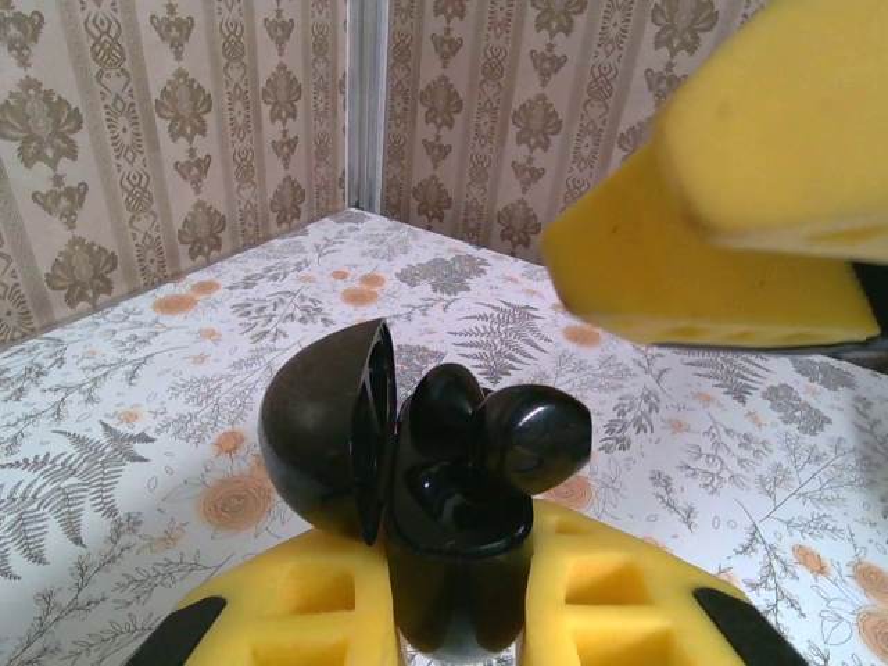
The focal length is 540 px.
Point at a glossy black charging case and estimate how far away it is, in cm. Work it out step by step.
Position in the image: (441, 475)
Endpoints: (260, 430), (528, 537)
Span in pixels = sqrt((528 - 260)^2 + (537 - 430)^2) = 289 px
True span: about 4.1 cm
Depth = focal length * true span / span in pixels = 540 * 4.1 / 289 = 7.7 cm
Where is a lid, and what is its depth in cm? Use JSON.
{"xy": [328, 410], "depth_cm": 7.5}
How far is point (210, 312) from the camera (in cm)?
52.4
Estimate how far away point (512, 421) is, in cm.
7.5
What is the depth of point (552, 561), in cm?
7.4
